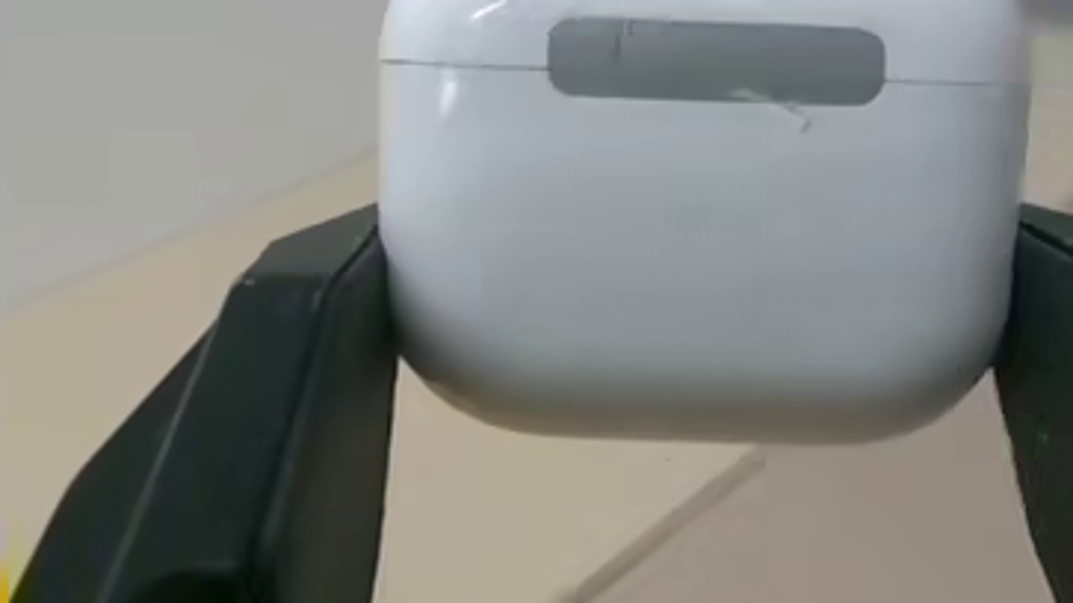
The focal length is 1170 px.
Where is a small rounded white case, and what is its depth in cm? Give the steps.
Location: (704, 131)
Edges: (381, 156), (1016, 176)
Size in the image = sqrt((1016 - 381)^2 + (176 - 156)^2) = 635 px
Physical size ≈ 4.7 cm
Depth = focal length * physical size / size in the image = 1170 * 4.7 / 635 = 8.7 cm
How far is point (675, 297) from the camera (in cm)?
8.5
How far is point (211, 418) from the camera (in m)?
0.068
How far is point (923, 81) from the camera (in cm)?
8.3
